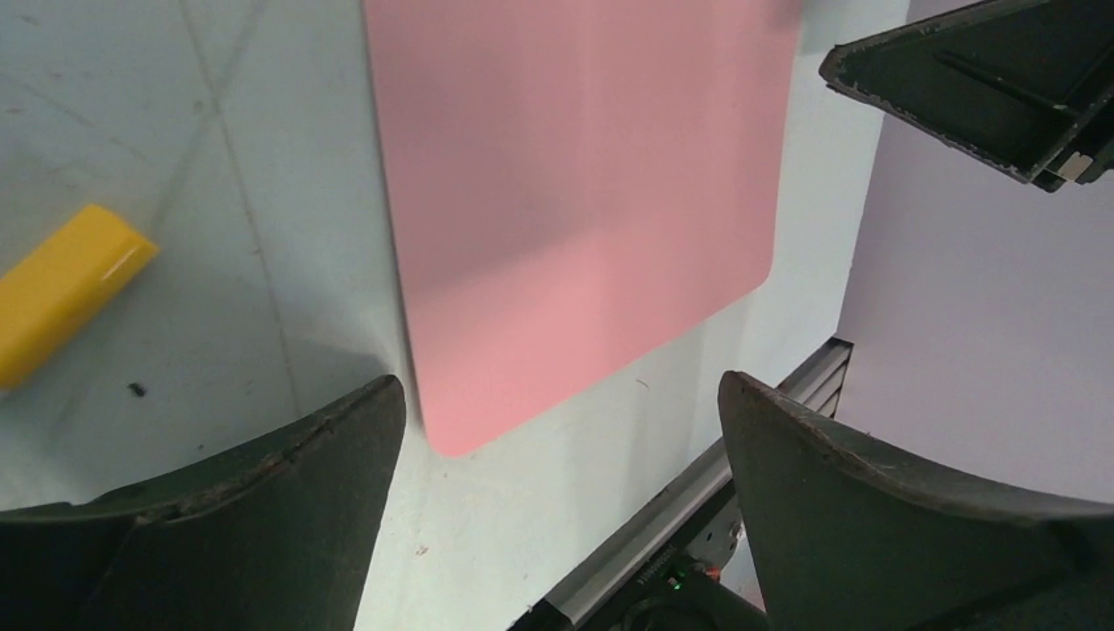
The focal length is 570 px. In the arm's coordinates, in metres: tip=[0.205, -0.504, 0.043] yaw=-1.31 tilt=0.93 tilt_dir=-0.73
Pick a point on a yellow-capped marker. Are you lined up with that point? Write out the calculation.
Yellow-capped marker: at (79, 268)
Where the gripper would land if lowered vertically: (477, 348)
Error right in the picture ≈ -0.083 m
Error up in the picture ≈ 0.049 m
Picture right, in the arm's axes = (cos(yaw), sin(yaw)) = (cos(-1.31), sin(-1.31)) = (0.258, -0.966)
Picture up, in the arm's axes = (-sin(yaw), cos(yaw)) = (0.966, 0.258)
Move = error right * picture right + error up * picture up = -0.083 * (0.258, -0.966) + 0.049 * (0.966, 0.258) = (0.026, 0.093) m
Target = tip + move = (0.205, -0.504) + (0.026, 0.093) = (0.231, -0.411) m
Distance to move = sqrt(0.026^2 + 0.093^2) = 0.097 m
Lined up (within 0.02 m)? 0.097 >= 0.02, so no
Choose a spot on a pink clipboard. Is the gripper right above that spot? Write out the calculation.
Pink clipboard: at (582, 117)
Where the gripper would land if lowered vertically: (477, 348)
Error right in the picture ≈ 0.047 m
Error up in the picture ≈ 0.062 m
Picture right, in the arm's axes = (cos(yaw), sin(yaw)) = (cos(-1.31), sin(-1.31)) = (0.258, -0.966)
Picture up, in the arm's axes = (-sin(yaw), cos(yaw)) = (0.966, 0.258)
Move = error right * picture right + error up * picture up = 0.047 * (0.258, -0.966) + 0.062 * (0.966, 0.258) = (0.072, -0.029) m
Target = tip + move = (0.205, -0.504) + (0.072, -0.029) = (0.277, -0.533) m
Distance to move = sqrt(0.072^2 + (-0.029)^2) = 0.078 m
Lined up (within 0.02 m)? 0.078 >= 0.02, so no
